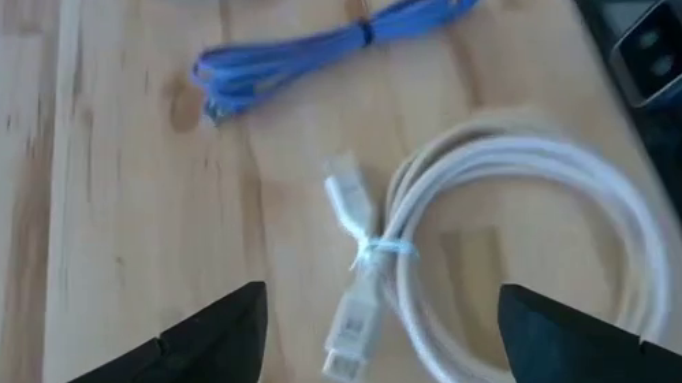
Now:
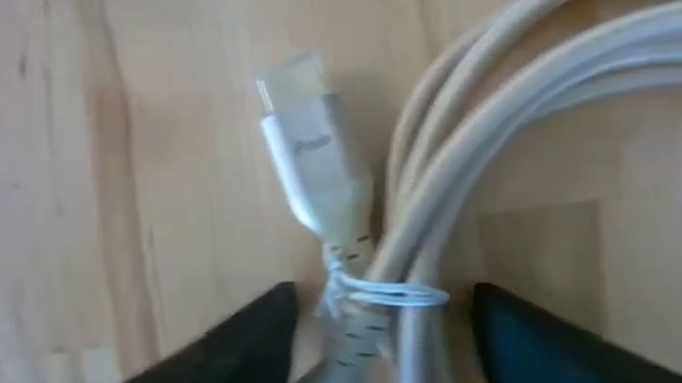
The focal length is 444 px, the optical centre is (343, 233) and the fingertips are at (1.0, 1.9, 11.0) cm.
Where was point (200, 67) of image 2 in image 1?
[295, 163]
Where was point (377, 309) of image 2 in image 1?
[386, 253]
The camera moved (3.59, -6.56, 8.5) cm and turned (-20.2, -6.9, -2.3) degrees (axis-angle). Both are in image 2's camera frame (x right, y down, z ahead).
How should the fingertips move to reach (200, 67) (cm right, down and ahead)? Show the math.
Same point in image 1: (295, 163)
Lens distortion: small
With the camera's turn undone = (295, 163) rotated by (20.2, 6.9, 2.3) degrees = (353, -15)
Parallax in x = 353 - 200 = 153 px
Pixels from centre = 353 - 343 = 10 px
Depth = (focal length * move right - pixels from centre * move ahead) / parallax = (444 * 3.59 - 10 * 8.5) / 153 = (1593.96 - 85) / 153 = 1508.96 / 153 = 9.9 cm
Right of the camera = (x - centre x) * depth / focal length = (200 - 343) * 9.9 / 444 = -3.2 cm
Down from the camera = (y - centre y) * depth / focal length = (67 - 233) * 9.9 / 444 = -3.7 cm
Offset = (right, down, depth) - fingertips = (-3.2, -3.7, 9.9) - (1.0, 1.9, 11.0) = (-4.2, -5.6, -1.1) cm
Between the fingers? no
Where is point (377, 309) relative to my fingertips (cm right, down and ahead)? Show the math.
Same point in image 1: (386, 253)
Lens distortion: small
With the camera's turn undone = (386, 253) rotated by (20.2, 6.9, 2.3) degrees = (447, 94)
Parallax in y = 94 - 309 = -215 px
Pixels from centre = 94 - 233 = -139 px
Depth = (focal length * move down - pixels from centre * move ahead) / parallax = (444 * (-6.56) - (-139) * 8.5) / (-215) = (-2912.64 - (-1181.5)) / (-215) = -1731.14 / (-215) = 8.1 cm
Right of the camera = (x - centre x) * depth / focal length = (377 - 343) * 8.1 / 444 = 0.6 cm
Down from the camera = (y - centre y) * depth / focal length = (309 - 233) * 8.1 / 444 = 1.4 cm
Offset = (right, down, depth) - fingertips = (0.6, 1.4, 8.1) - (1.0, 1.9, 11.0) = (-0.4, -0.5, -2.9) cm
Between the fingers? maybe
